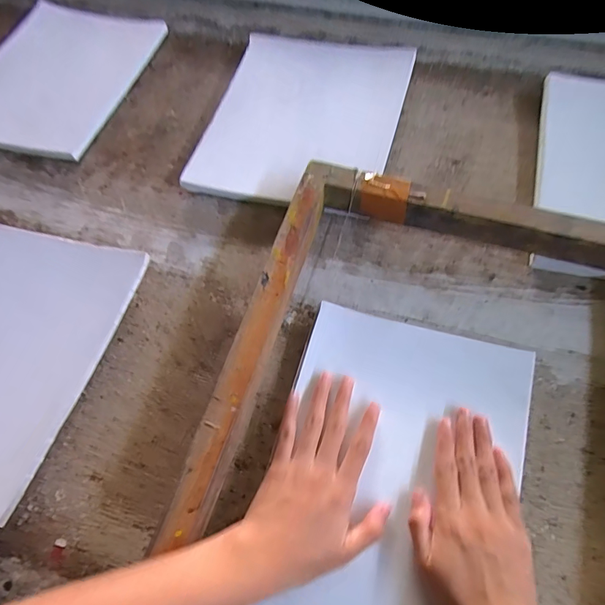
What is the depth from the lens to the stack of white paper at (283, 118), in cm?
55.4
